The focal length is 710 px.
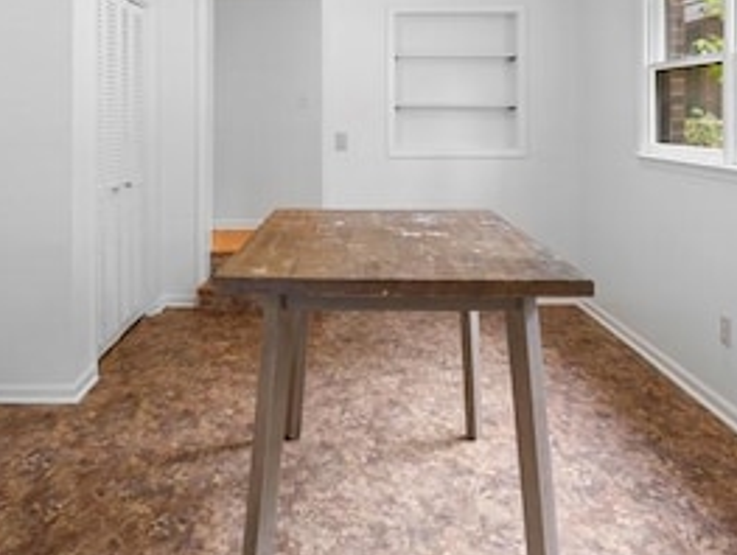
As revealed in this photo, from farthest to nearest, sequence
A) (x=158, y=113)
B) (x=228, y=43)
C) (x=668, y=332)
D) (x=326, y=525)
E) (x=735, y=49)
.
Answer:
1. (x=228, y=43)
2. (x=158, y=113)
3. (x=668, y=332)
4. (x=735, y=49)
5. (x=326, y=525)

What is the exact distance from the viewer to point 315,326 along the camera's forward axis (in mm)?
4405

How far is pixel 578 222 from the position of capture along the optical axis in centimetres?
488

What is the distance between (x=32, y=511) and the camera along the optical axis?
245cm

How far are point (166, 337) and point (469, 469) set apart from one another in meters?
2.15

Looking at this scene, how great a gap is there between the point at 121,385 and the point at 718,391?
2630mm

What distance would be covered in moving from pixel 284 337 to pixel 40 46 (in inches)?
78.0

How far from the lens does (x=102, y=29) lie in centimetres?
342

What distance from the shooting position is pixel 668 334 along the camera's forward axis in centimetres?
369

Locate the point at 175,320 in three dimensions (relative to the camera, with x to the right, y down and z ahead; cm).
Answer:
(-122, 22, 458)

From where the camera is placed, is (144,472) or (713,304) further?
(713,304)

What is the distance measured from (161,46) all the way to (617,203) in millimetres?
3040

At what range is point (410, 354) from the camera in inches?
156

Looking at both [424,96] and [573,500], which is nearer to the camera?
[573,500]

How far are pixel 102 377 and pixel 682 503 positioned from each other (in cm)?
252

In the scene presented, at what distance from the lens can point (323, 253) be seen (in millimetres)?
2087

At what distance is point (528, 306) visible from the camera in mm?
1820

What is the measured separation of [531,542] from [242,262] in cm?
99

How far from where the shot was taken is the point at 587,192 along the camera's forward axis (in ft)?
15.5

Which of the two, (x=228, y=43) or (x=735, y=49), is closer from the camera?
(x=735, y=49)

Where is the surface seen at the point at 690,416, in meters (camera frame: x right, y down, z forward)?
(1.32, 0.52, 3.20)

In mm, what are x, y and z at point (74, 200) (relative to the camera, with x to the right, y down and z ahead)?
(-1301, -364, 3100)

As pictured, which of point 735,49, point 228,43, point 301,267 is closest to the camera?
point 301,267
